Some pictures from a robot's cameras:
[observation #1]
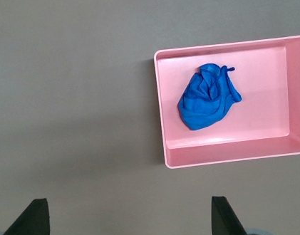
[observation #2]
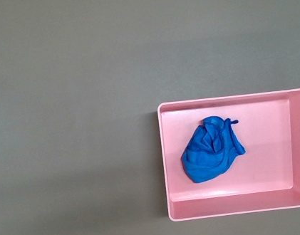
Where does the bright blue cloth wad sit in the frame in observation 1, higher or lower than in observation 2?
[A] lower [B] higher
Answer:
B
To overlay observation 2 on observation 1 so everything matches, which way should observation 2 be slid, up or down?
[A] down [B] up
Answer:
B
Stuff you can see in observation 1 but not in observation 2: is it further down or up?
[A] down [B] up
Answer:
A
